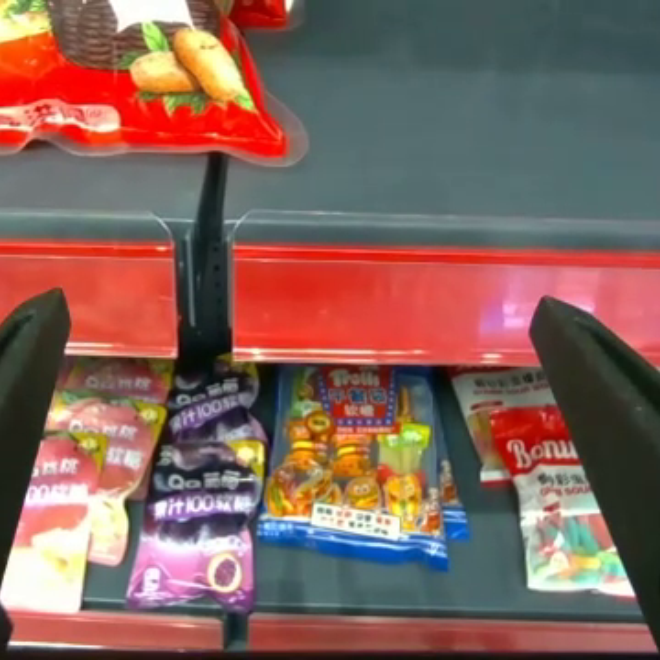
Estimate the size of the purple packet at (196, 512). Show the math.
Physical span ≈ 15.1 cm
Endpoints: (190, 600), (201, 445)
Apparent span = √((201 − 190)² + (600 − 445)²) = 155 px
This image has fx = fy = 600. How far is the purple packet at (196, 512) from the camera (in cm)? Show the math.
Depth = focal length × physical span ÷ apparent span = 600 × 15.1 ÷ 155 = 58.5 cm
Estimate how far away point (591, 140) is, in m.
0.253
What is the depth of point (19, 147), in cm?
24.8
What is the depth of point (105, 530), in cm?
56.5
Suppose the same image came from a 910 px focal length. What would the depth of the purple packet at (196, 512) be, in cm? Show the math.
Depth = focal length × physical span ÷ apparent span = 910 × 15.1 ÷ 155 = 88.7 cm
